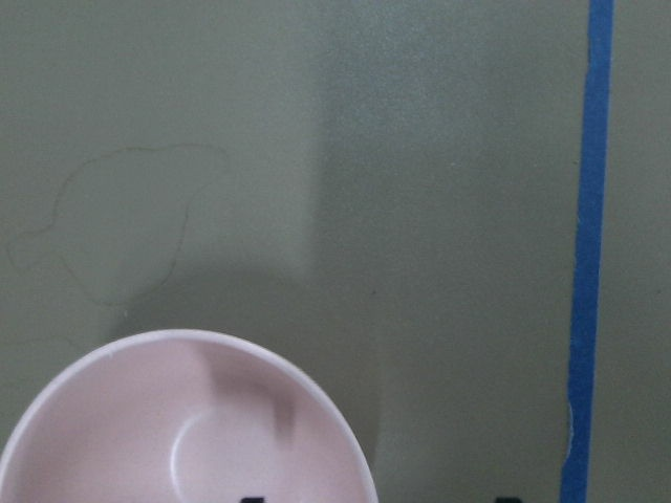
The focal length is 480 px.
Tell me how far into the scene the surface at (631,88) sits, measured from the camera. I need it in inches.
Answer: 7.9 in
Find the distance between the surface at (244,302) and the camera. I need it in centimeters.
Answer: 20.7 cm
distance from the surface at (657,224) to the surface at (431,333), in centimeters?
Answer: 10.2 cm
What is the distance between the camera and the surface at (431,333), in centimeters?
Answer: 20.0 cm
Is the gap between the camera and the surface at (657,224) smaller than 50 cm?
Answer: Yep
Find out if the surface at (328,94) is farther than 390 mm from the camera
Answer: Nope
